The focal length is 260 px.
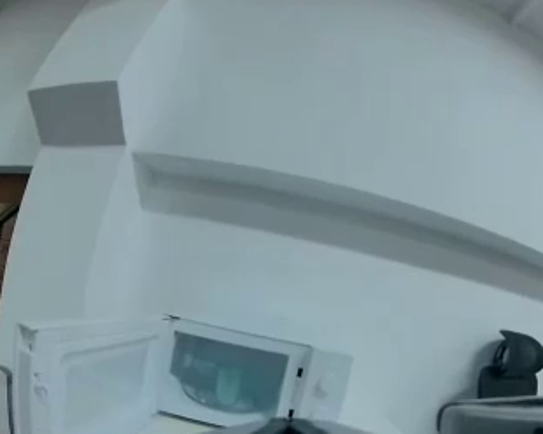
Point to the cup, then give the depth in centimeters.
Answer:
(228, 385), 54.8 centimeters

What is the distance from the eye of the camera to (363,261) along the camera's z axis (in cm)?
88.3

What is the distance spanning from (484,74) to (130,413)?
1702mm

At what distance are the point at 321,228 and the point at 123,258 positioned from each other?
69.3 centimetres

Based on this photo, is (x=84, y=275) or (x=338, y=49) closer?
(x=84, y=275)

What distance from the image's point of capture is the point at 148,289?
860mm

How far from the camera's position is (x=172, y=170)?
95.5 cm

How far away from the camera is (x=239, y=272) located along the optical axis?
2.870 feet

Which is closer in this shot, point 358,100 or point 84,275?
point 84,275

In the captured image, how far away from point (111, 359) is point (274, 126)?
75.7 cm

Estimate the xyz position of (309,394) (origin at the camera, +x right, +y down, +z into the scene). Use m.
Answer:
(0.078, 0.377, 0.474)

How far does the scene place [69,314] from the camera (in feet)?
2.18

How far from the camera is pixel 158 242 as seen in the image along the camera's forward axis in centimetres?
91.1

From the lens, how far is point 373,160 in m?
0.81

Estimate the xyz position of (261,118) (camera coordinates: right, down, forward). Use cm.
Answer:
(-3.2, -31.7, 86.2)

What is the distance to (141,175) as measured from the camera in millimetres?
917

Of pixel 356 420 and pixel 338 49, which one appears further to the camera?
pixel 338 49

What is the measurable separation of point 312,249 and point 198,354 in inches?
20.03
